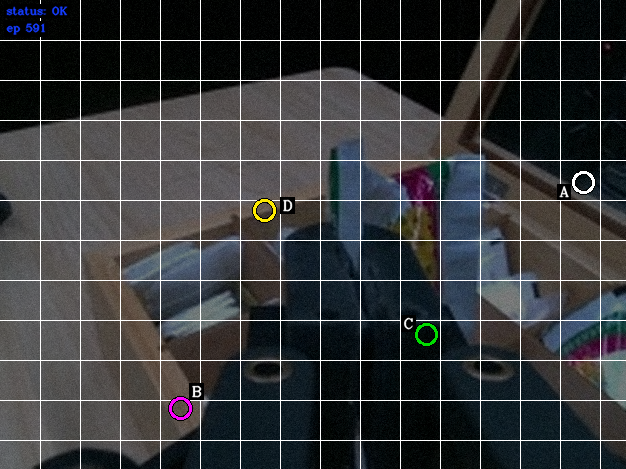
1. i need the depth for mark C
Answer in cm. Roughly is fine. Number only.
8
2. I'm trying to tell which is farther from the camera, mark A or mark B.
mark A
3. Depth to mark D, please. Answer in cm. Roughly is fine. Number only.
33
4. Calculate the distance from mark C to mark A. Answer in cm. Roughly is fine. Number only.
29
